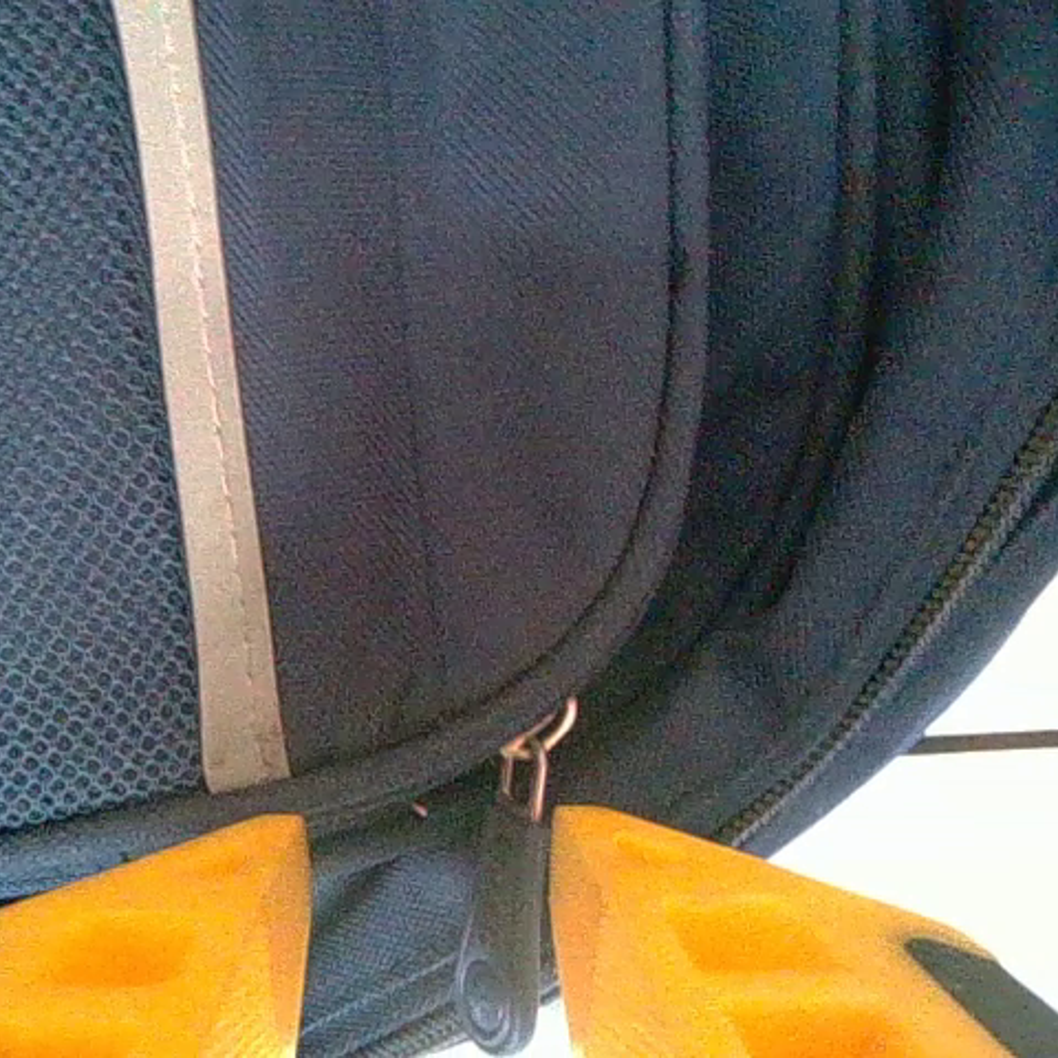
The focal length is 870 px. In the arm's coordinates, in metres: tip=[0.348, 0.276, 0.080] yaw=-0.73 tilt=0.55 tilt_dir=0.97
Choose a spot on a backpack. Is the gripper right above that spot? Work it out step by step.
Backpack: pixel (245, 402)
Spot straight below the gripper: (440, 814)
Error right in the image ≈ -0.020 m
Error up in the image ≈ 0.051 m
Image right, in the arm's axes = (cos(yaw), sin(yaw)) = (cos(-0.73), sin(-0.73)) = (0.745, -0.667)
Image up, in the arm's axes = (-sin(yaw), cos(yaw)) = (0.667, 0.745)
Move = error right × image right + error up × image up = -0.020 × (0.745, -0.667) + 0.051 × (0.667, 0.745) = (0.019, 0.051) m
Goal = tip + move = (0.348, 0.276) + (0.019, 0.051) = (0.367, 0.327) m
Length of the move = √(0.019² + 0.051²) = 0.054 m
Lined up (within 0.02 m)? 0.054 ≥ 0.02, so no
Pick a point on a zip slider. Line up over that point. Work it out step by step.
Zip slider: pixel (501, 953)
Spot straight below the gripper: (440, 814)
Error right in the image ≈ 0.007 m
Error up in the image ≈ -0.015 m
Image right, in the arm's axes = (cos(yaw), sin(yaw)) = (cos(-0.73), sin(-0.73)) = (0.745, -0.667)
Image up, in the arm's axes = (-sin(yaw), cos(yaw)) = (0.667, 0.745)
Move = error right × image right + error up × image up = 0.007 × (0.745, -0.667) + (-0.015) × (0.667, 0.745) = (-0.005, -0.016) m
Goal = tip + move = (0.348, 0.276) + (-0.005, -0.016) = (0.343, 0.260) m
Length of the move = √((-0.005)² + (-0.016)²) = 0.017 m
Lined up before moving (within 0.02 m)? 0.017 < 0.02, so yes
